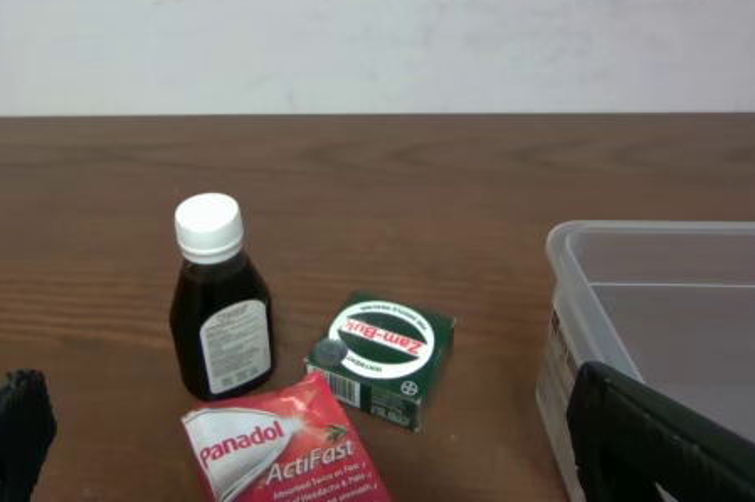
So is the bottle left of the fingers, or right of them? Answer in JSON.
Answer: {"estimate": "left"}
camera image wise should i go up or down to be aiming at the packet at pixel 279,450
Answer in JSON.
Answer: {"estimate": "down"}
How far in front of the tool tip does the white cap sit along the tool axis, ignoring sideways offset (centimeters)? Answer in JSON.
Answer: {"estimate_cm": 14.4}
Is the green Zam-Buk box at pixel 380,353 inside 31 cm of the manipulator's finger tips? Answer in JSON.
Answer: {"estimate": true}
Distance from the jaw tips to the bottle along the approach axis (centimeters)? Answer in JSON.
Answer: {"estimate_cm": 13.8}
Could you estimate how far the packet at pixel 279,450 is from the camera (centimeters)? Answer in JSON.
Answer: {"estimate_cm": 22.7}
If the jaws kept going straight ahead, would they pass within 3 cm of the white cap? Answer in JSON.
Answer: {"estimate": false}
